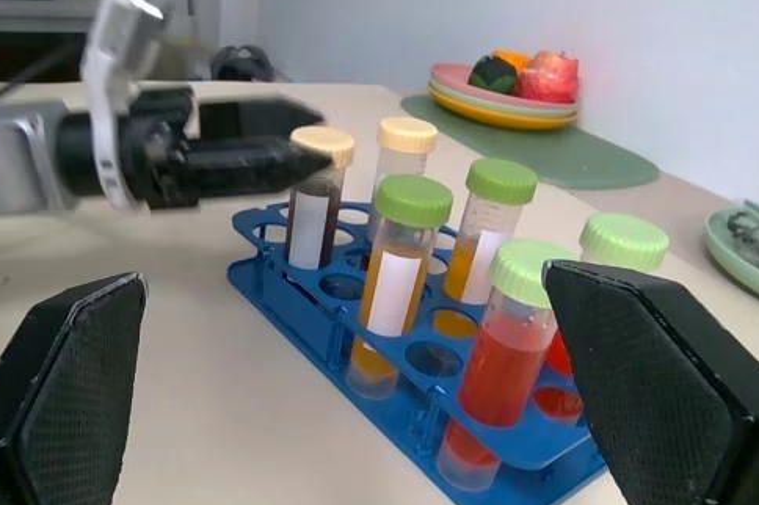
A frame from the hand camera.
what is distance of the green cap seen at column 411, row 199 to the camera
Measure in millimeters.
280 mm

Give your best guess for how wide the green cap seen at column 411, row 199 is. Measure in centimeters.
3 cm

